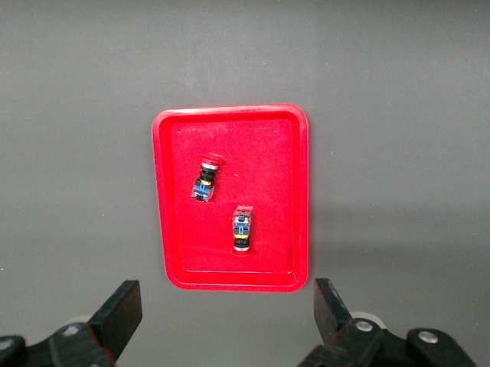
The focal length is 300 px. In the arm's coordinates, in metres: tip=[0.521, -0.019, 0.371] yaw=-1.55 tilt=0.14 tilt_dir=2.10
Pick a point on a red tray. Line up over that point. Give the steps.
Red tray: at (261, 141)
Where the gripper would land: (268, 188)
Gap right in the picture ≈ -0.011 m
Gap up in the picture ≈ 0.084 m
Picture right, in the arm's axes = (cos(yaw), sin(yaw)) = (cos(-1.55), sin(-1.55)) = (0.021, -1.000)
Picture up, in the arm's axes = (-sin(yaw), cos(yaw)) = (1.000, 0.021)
Move = gap right × picture right + gap up × picture up = -0.011 × (0.021, -1.000) + 0.084 × (1.000, 0.021) = (0.084, 0.013) m
New position = tip + move = (0.521, -0.019) + (0.084, 0.013) = (0.605, -0.006) m
Distance to move = √(0.084² + 0.013²) = 0.085 m
Lined up to begin with (within 0.02 m)? 0.085 ≥ 0.02, so no
